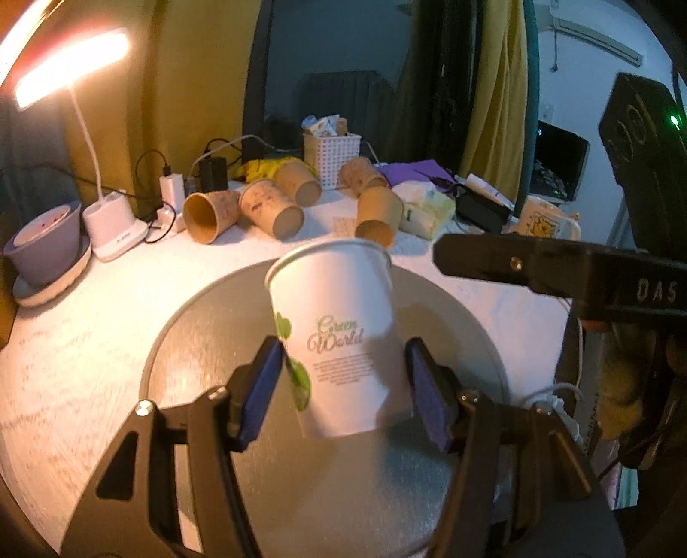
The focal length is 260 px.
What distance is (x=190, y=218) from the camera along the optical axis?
0.337 metres

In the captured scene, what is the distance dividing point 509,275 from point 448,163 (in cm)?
114.1

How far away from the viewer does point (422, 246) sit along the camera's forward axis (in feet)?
1.214

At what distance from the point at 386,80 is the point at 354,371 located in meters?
1.109

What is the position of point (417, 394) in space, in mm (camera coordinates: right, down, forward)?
(31, 47, 96)

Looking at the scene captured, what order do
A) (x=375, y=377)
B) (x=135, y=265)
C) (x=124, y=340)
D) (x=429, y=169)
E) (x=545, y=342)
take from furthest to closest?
(x=429, y=169)
(x=135, y=265)
(x=545, y=342)
(x=124, y=340)
(x=375, y=377)

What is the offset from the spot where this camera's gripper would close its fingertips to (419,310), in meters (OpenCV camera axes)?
(0.079, -0.002, 0.128)

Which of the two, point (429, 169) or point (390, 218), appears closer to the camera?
point (390, 218)

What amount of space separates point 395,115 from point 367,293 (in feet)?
3.914

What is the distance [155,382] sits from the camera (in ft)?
0.523

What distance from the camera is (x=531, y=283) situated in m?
0.073

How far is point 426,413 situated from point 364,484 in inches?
3.42

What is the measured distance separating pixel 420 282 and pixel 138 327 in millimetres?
312

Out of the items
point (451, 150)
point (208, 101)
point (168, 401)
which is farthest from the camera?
point (451, 150)

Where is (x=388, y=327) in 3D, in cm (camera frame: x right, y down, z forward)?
(2.0, 2.1, 11.2)

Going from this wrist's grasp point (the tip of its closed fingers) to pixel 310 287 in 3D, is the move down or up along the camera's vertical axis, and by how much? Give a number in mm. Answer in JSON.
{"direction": "up", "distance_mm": 31}

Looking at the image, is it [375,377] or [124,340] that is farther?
[124,340]

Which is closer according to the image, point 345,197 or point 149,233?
point 149,233

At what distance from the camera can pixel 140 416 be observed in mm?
54

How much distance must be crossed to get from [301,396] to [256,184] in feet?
1.090

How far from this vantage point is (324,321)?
0.348 ft

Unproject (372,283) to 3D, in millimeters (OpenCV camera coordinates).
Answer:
(14, 3, 116)

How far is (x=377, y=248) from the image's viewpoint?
0.126 meters

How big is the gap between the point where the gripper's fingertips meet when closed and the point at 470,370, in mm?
139

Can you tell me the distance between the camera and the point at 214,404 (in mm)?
68

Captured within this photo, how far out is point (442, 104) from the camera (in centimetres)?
87.5

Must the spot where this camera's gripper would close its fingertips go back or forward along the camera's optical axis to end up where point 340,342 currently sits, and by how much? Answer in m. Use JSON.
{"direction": "back", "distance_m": 0.028}
